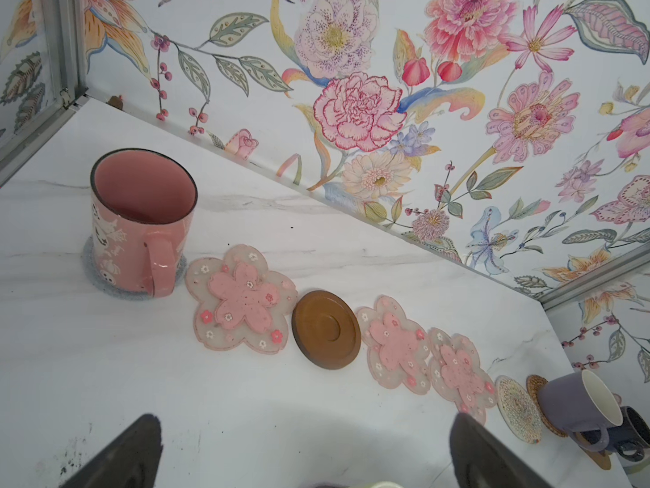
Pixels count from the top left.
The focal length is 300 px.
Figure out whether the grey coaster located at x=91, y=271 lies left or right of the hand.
left

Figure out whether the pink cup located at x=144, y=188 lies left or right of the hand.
left

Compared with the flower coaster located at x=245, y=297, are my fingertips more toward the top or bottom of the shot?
bottom

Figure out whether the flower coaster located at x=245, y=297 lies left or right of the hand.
left

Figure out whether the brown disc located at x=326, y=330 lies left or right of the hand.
right

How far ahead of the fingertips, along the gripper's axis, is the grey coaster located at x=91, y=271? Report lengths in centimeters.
23.3

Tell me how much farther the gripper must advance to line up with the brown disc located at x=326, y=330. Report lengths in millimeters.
283

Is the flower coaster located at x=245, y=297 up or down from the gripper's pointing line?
down

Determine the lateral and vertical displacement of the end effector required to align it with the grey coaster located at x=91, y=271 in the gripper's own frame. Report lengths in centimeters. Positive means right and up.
-23.2, -7.0

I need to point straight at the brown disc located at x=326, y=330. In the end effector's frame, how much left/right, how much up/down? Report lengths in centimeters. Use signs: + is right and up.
3.4, -18.9

